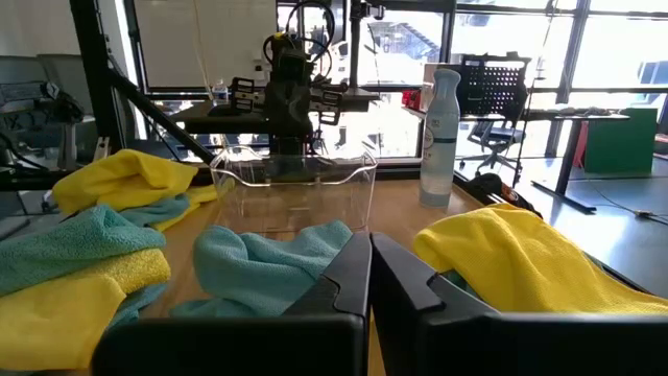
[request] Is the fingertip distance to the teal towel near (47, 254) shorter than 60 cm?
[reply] Yep
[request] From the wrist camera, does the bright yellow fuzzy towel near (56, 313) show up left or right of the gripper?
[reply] Left
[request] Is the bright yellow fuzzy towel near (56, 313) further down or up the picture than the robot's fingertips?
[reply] Down
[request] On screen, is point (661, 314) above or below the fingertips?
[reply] Below
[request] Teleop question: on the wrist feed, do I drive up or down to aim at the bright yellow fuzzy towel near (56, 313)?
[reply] Down
